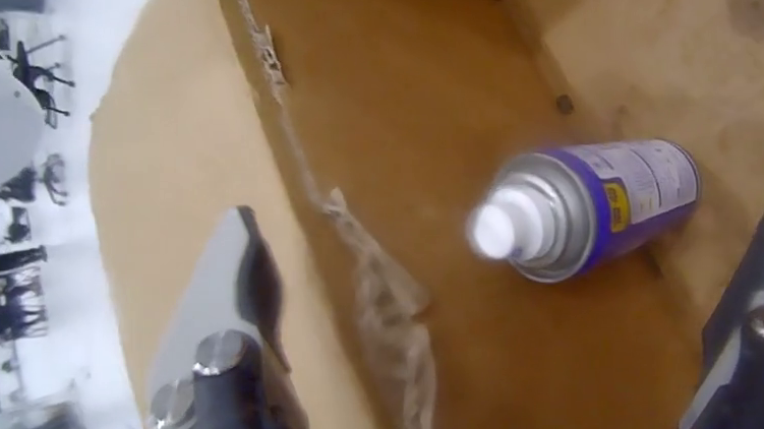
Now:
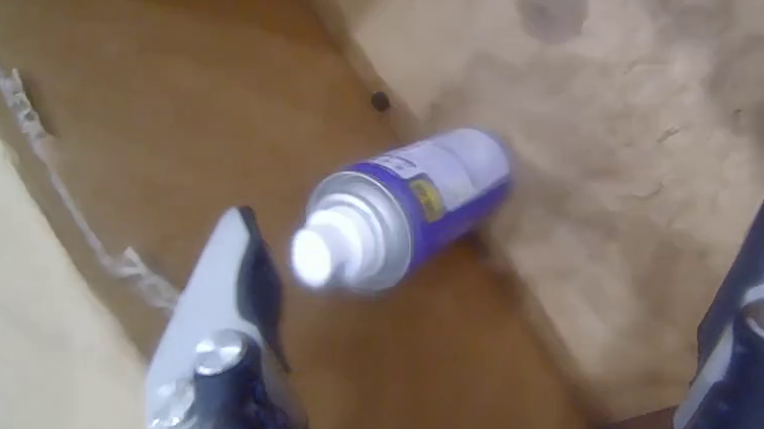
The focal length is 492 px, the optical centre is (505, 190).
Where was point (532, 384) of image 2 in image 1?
hidden
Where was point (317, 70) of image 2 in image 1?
[510, 68]
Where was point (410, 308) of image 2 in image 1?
[578, 309]
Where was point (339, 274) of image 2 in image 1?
[517, 255]
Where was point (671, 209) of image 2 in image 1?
out of view
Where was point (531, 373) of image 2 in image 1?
hidden
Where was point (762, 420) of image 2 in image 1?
on the gripper
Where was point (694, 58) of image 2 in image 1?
out of view
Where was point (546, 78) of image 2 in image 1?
[753, 81]
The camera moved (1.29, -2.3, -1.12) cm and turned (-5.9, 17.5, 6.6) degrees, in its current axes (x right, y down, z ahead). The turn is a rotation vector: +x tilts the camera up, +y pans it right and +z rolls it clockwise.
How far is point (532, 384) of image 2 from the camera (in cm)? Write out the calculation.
In image 1: hidden, so can't triangulate
Estimated depth: about 23.6 cm
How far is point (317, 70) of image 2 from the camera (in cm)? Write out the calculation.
In image 1: (510, 68)
Lens distortion: small
Without the rotation = (510, 68) rotated by (5.9, -17.5, -6.6) degrees = (334, 14)
Disparity in y = 14 - 70 = -56 px
Pixels from centre = 14 - 190 = -176 px
Depth = (focal length * move down - pixels from centre * move ahead) / disparity = (492 * (-2.3) - (-176) * (-1.12)) / (-56) = (-1131.6 - 197.12) / (-56) = -1328.72 / (-56) = 23.7 cm
